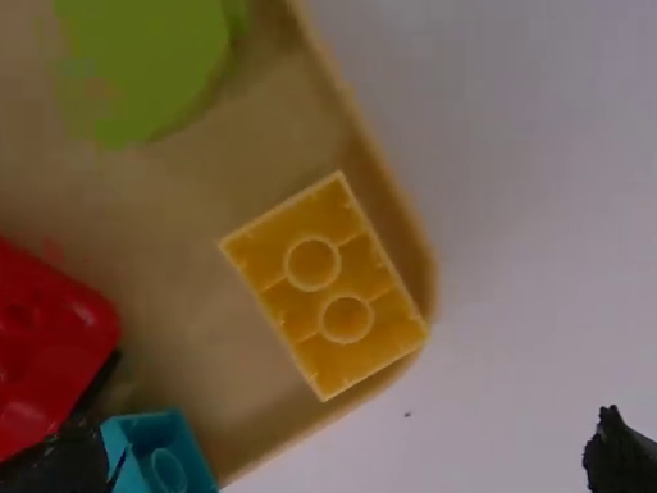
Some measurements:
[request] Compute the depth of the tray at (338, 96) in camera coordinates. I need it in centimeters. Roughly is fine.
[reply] 13 cm
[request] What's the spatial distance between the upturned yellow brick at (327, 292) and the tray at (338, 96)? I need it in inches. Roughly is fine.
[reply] 2 in
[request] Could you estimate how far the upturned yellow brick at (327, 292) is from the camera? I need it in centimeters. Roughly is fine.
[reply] 12 cm
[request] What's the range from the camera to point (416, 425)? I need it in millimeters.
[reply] 160 mm
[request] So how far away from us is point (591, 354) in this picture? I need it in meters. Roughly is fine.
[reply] 0.16 m
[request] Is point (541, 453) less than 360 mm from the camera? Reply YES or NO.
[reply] YES
